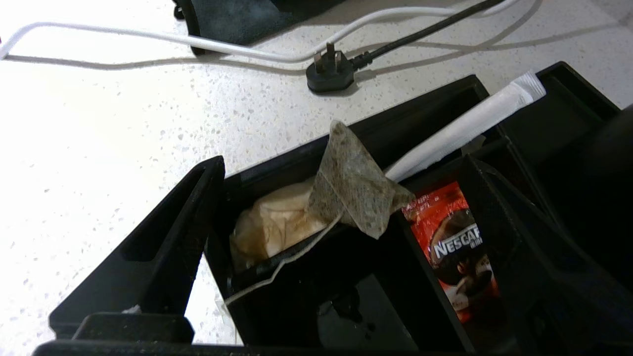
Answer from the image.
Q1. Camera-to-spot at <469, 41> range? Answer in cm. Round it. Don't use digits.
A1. Thirty-three centimetres

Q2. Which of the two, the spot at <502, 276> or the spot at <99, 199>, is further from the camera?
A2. The spot at <99, 199>

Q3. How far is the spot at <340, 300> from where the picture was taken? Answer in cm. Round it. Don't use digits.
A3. Nineteen centimetres

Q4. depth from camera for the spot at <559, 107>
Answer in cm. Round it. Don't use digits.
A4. Twenty-nine centimetres

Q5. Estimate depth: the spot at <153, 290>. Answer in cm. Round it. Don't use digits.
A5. Seven centimetres

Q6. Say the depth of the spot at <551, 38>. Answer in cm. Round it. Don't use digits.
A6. Thirty-four centimetres

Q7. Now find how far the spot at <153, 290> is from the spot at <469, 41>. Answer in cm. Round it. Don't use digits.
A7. Thirty-six centimetres

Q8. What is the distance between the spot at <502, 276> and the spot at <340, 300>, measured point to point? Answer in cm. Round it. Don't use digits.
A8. Twelve centimetres

